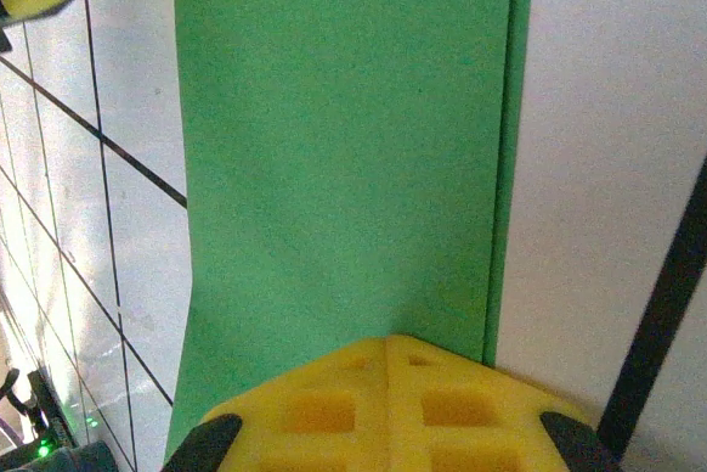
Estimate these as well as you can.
Fingertips to the green paper at <343, 131>: how far?
A. 0.045m
B. 0.085m
A
